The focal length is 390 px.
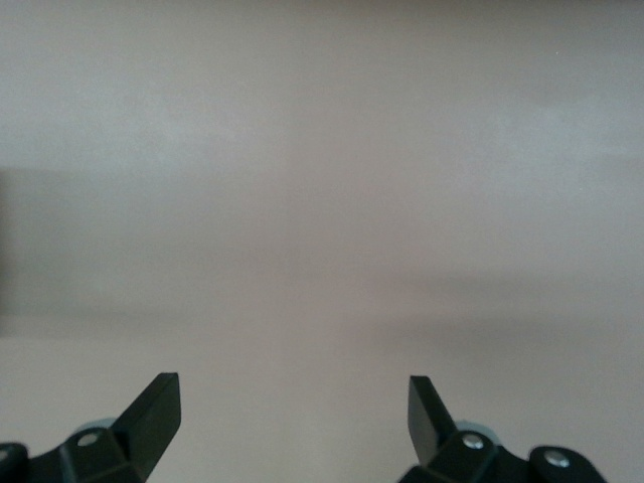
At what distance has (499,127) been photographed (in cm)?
54.7

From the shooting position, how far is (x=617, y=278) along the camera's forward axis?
575mm

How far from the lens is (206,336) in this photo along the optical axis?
58.2cm

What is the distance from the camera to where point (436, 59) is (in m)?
0.534

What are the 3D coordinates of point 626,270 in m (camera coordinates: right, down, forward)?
(0.449, 0.040, 0.574)

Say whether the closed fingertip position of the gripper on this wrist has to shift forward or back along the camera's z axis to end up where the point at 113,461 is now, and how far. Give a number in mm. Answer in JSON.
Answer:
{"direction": "back", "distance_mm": 63}

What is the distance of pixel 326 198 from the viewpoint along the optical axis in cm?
55.8

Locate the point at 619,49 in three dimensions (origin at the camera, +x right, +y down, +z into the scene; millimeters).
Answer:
(408, -267, 534)

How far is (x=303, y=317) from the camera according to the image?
0.579 metres

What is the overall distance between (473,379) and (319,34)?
551 mm

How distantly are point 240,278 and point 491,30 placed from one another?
493mm

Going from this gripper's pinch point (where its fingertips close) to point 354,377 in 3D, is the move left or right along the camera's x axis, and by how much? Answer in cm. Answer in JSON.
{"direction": "right", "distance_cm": 5.7}

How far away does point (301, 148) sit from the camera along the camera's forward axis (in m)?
0.548

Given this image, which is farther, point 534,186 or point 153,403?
point 534,186

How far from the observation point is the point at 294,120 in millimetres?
543

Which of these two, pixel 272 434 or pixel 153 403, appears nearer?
pixel 153 403

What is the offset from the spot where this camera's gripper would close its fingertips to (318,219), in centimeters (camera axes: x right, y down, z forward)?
(0.2, -9.3, 39.8)

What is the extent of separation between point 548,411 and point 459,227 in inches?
12.80

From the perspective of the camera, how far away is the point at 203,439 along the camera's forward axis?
60.3cm

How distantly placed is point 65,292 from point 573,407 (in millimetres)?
792

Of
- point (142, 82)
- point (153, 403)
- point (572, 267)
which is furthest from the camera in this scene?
point (572, 267)

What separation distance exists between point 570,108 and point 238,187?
48.1 cm

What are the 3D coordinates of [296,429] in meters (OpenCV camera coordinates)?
(-0.044, 0.289, 0.602)

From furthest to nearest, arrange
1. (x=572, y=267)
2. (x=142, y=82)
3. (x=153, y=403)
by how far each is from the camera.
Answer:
(x=572, y=267) > (x=142, y=82) > (x=153, y=403)

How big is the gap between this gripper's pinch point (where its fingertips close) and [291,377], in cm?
45.3

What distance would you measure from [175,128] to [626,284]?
698 mm

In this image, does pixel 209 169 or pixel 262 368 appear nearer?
pixel 209 169
